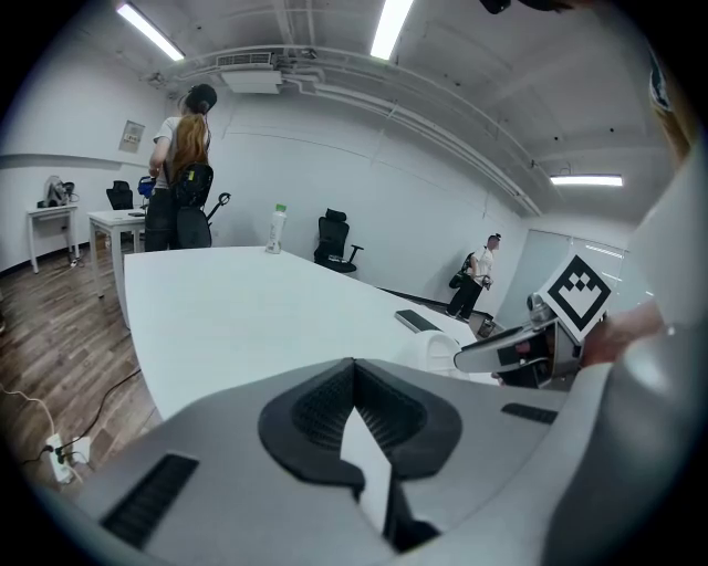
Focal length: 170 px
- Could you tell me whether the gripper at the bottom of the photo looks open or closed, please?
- Mostly closed
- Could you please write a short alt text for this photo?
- A wide-angle view from a gripper shows a white table in a bright room with people standing in the background.
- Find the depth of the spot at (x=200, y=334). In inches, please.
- Around 6.6 inches
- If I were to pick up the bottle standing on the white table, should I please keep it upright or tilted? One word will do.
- Upright
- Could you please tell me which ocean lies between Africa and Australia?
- The Indian Ocean lies between Africa and Australia.
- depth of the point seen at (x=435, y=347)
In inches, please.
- Around 8.4 inches
